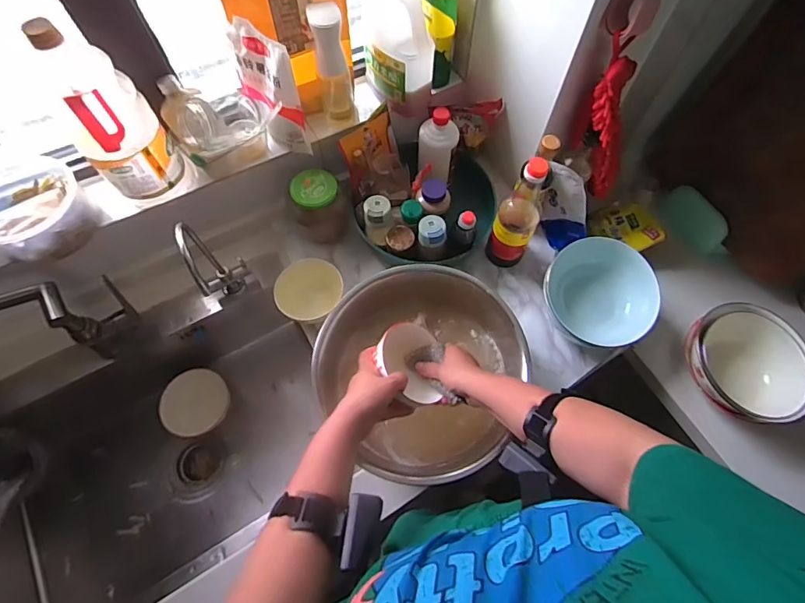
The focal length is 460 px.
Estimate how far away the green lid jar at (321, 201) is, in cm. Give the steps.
Edges: (318, 168), (318, 243)
Physical size ~ 14.3 cm
Size in the image = 243 - 168 = 75 px
Depth = focal length * physical size / size in the image = 460 * 14.3 / 75 = 87.7 cm
